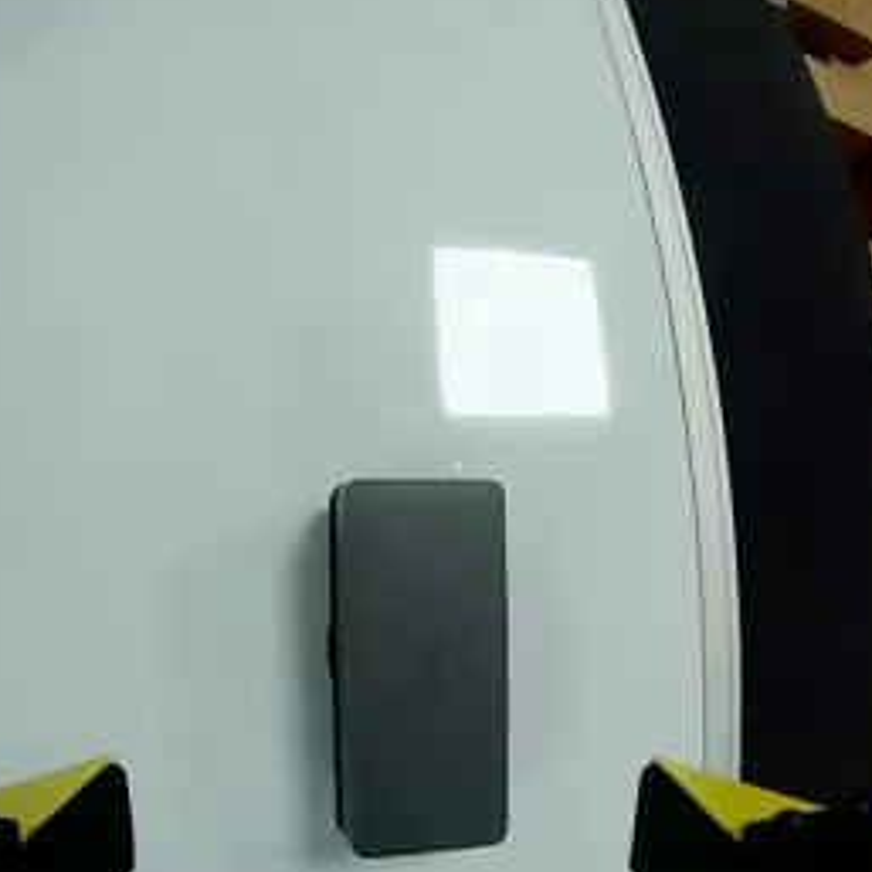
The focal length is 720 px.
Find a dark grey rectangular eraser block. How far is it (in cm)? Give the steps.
Location: (419, 547)
Edges: (332, 668), (502, 665)
Span in the image = √((502 - 332)² + (668 - 665)²) = 170 px
True span ≈ 4.6 cm
Depth = focal length × true span / span in the image = 720 × 4.6 / 170 = 19.5 cm
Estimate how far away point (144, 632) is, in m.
0.224
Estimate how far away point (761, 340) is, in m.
0.263
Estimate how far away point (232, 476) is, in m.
0.232
